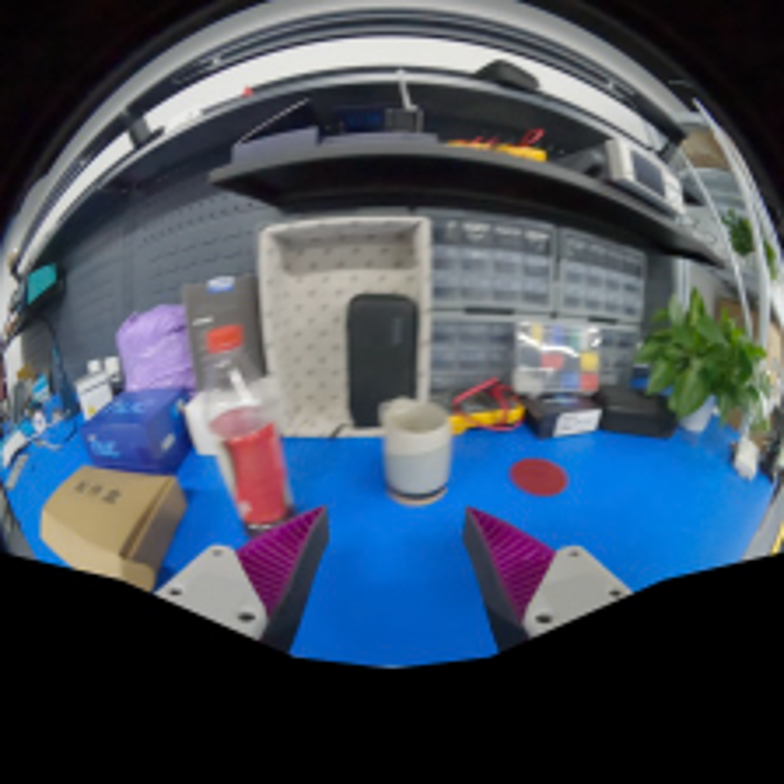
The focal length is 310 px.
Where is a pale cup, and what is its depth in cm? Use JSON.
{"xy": [418, 449], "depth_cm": 33.7}
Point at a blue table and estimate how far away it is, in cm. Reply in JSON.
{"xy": [596, 519], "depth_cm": 30.3}
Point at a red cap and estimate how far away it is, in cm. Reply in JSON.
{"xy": [225, 341], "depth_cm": 23.9}
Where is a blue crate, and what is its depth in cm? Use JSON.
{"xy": [141, 432], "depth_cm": 34.1}
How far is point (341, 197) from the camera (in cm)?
59.0
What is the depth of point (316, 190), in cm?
54.4
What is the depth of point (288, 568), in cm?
9.1
